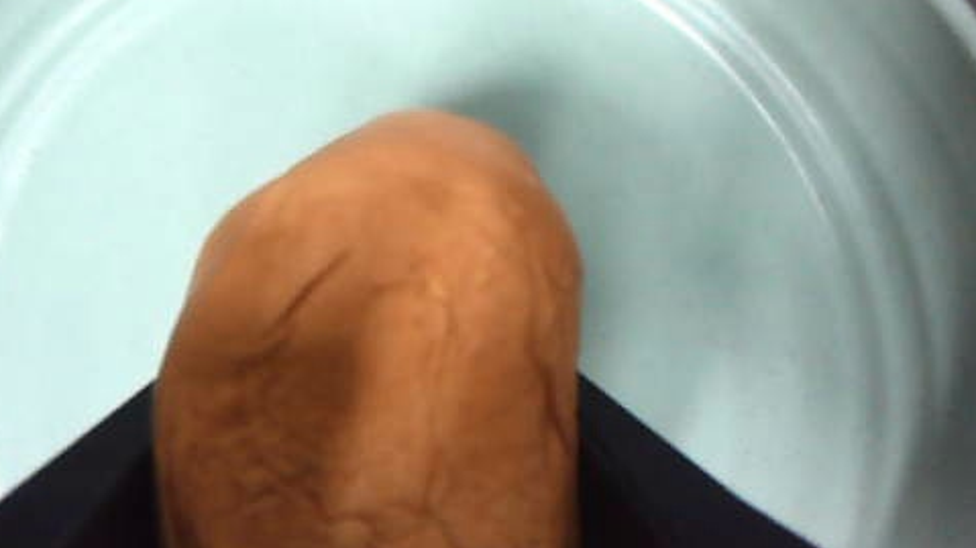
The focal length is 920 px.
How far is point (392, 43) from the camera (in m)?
0.155
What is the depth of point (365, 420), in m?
0.090
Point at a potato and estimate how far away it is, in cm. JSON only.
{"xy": [365, 396], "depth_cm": 9.0}
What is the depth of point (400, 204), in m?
0.098
